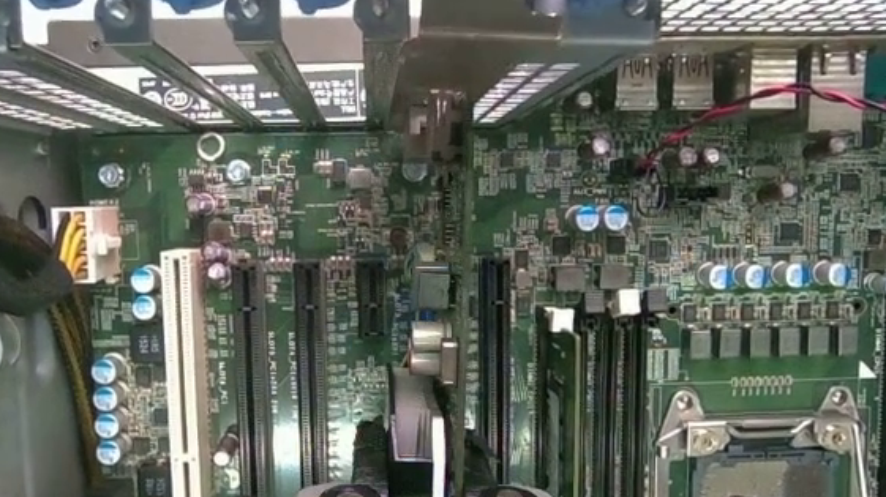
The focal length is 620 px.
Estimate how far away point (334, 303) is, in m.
0.21
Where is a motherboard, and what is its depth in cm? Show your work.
Pixel: (668, 327)
Edge pixels: (94, 325), (885, 355)
Size in pixels = sqrt((885 - 94)^2 + (355 - 325)^2) = 792 px
True size ≈ 27.5 cm
Depth = focal length * true size / size in pixels = 620 * 27.5 / 792 = 21.5 cm
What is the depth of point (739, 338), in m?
0.21
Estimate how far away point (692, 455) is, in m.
0.21
